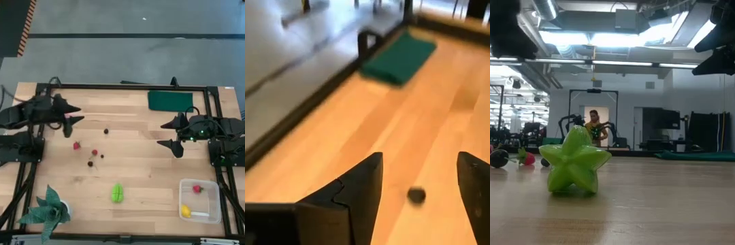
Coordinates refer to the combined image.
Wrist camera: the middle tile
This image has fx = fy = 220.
Only counting the approach direction, the dark berry at pixel <416, 195> is forward of the fingertip plane by 179 mm.
In the wrist camera image, the vertical offset of the dark berry at pixel <416, 195> from the gripper's pointing line is 157 mm down.
